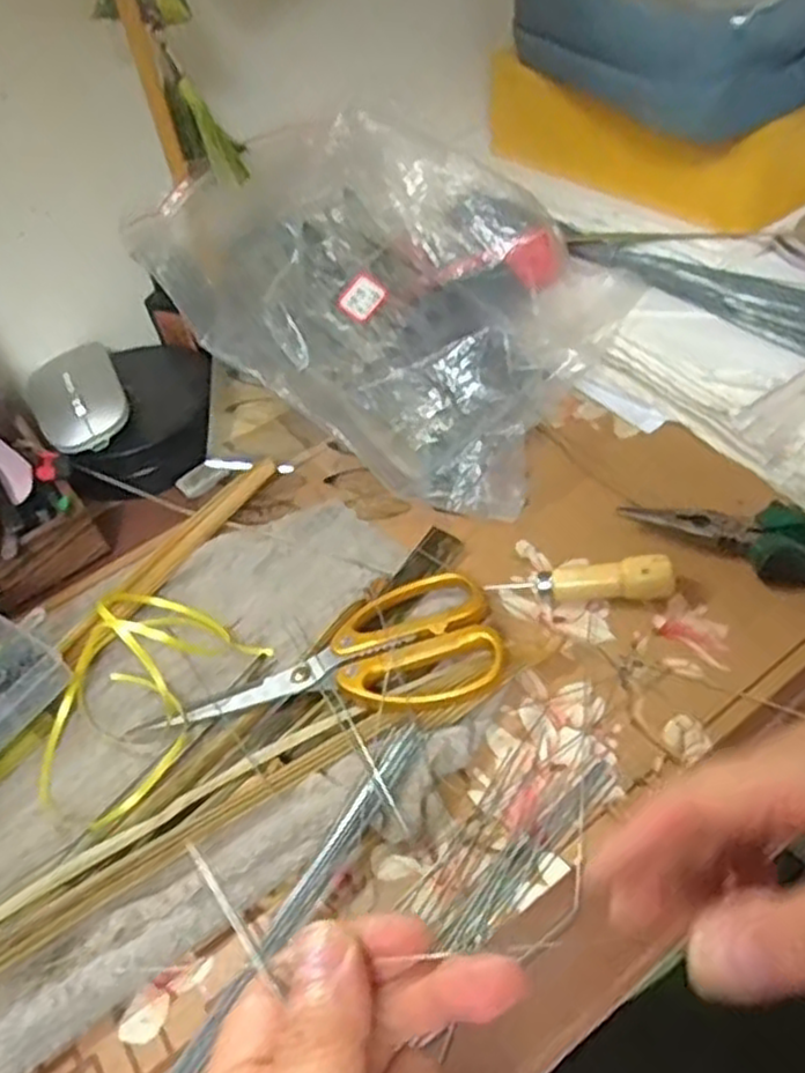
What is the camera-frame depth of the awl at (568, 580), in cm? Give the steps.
Opposite edges: (485, 591), (675, 571)
Real span across the line of sight ≈ 9.9 cm
Span in pixels = √((675 − 485)² + (591 − 571)²) = 191 px
Focal length ≈ 830 px
Depth = focal length × real span / span in pixels = 830 × 9.9 / 191 = 43.0 cm
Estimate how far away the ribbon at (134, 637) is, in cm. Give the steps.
Opposite edges: (195, 608), (92, 829)
Real span across the line of sight ≈ 12.0 cm
Span in pixels = √((195 − 92)² + (829 − 608)²) = 244 px
Depth = focal length × real span / span in pixels = 830 × 12.0 / 244 = 40.8 cm
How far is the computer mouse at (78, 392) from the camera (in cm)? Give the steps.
Opposite edges: (58, 355), (100, 450)
Real span across the line of sight ≈ 6.6 cm
Span in pixels = √((100 − 58)² + (450 − 355)²) = 104 px
Depth = focal length × real span / span in pixels = 830 × 6.6 / 104 = 52.7 cm
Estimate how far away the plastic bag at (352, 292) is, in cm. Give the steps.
Opposite edges: (134, 222), (519, 513)
Real span across the line of sight ≈ 30.3 cm
Span in pixels = √((519 − 134)² + (513 − 222)²) = 483 px
Depth = focal length × real span / span in pixels = 830 × 30.3 / 483 = 52.1 cm
